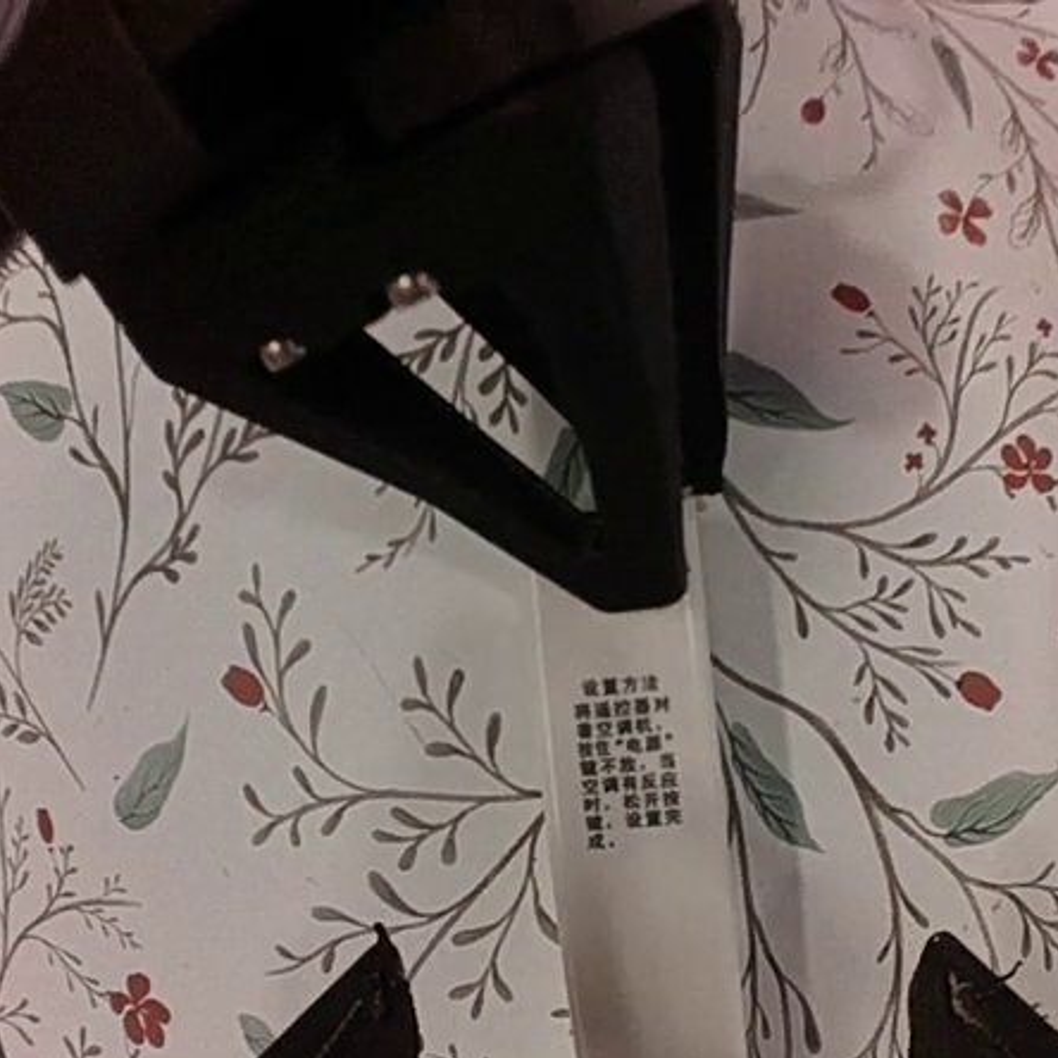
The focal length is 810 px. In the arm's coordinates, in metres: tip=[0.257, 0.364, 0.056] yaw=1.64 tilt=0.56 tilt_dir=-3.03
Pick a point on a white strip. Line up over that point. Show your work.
White strip: at (649, 911)
Where the gripper would land: (663, 919)
Gap right in the picture ≈ -0.002 m
Gap up in the picture ≈ 0.002 m
Picture right, in the arm's axes = (cos(yaw), sin(yaw)) = (cos(1.64), sin(1.64)) = (-0.069, 0.998)
Picture up, in the arm's axes = (-sin(yaw), cos(yaw)) = (-0.998, -0.069)
Move = gap right × picture right + gap up × picture up = -0.002 × (-0.069, 0.998) + 0.002 × (-0.998, -0.069) = (-0.002, -0.002) m
Target = tip + move = (0.257, 0.364) + (-0.002, -0.002) = (0.255, 0.362) m
Distance to move = √((-0.002)² + (-0.002)²) = 0.003 m
Lined up before the move (within 0.02 m)? 0.003 < 0.02, so yes
